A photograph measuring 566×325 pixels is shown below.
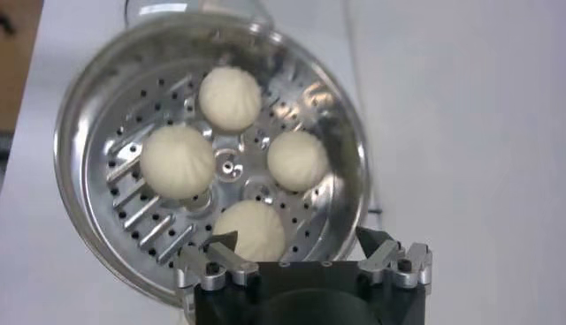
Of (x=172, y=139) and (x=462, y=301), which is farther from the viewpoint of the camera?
(x=462, y=301)

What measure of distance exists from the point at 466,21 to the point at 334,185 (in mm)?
421

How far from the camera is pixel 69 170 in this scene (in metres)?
0.22

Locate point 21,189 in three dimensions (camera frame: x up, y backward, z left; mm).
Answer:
(-31, -384, 349)

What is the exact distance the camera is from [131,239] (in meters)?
0.27

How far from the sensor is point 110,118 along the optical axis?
0.990 feet

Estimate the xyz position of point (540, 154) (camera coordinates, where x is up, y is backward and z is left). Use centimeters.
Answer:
(2.0, -50.2, -43.9)

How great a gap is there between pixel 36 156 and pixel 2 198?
0.210 ft

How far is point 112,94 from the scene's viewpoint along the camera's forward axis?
0.984ft

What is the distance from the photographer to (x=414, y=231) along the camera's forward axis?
526 mm

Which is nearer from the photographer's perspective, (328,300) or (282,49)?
(328,300)

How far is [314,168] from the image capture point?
343 millimetres

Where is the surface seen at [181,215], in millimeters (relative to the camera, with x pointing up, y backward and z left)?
(-51, -301, 108)

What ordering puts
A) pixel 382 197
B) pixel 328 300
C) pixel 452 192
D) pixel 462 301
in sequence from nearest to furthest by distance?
pixel 328 300 < pixel 462 301 < pixel 452 192 < pixel 382 197

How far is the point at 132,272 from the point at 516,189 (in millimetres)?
590

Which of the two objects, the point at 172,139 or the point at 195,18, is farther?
the point at 195,18

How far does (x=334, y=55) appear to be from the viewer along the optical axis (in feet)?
2.21

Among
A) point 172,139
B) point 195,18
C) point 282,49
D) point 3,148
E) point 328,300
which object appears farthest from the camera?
point 3,148

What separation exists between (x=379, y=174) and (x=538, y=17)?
0.40 metres

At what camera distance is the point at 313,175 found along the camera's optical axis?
1.135ft

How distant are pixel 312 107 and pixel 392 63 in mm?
314

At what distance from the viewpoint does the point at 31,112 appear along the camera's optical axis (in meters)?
0.42

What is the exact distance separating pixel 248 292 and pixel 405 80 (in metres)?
0.55
